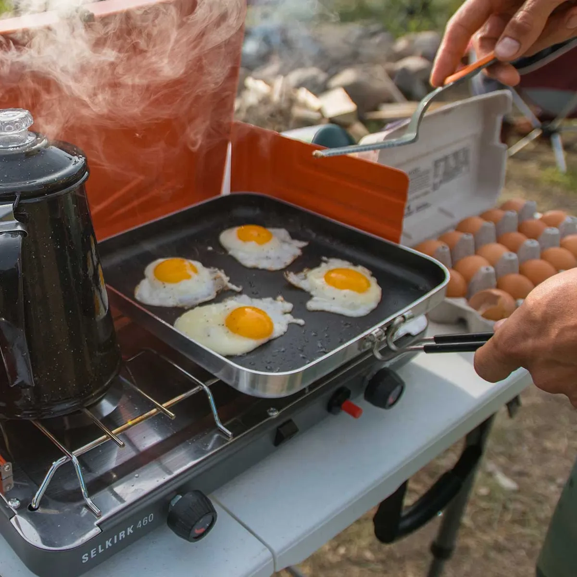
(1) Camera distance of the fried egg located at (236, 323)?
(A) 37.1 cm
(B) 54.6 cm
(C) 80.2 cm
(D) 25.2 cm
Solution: C
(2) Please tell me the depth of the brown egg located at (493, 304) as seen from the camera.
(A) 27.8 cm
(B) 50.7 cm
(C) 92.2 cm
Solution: C
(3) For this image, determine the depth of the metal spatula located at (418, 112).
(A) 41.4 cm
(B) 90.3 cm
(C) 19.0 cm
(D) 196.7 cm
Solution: B
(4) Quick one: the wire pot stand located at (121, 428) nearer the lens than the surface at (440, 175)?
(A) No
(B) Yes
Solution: B
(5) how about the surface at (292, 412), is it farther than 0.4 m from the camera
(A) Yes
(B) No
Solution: A
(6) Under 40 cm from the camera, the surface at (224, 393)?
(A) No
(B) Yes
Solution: A
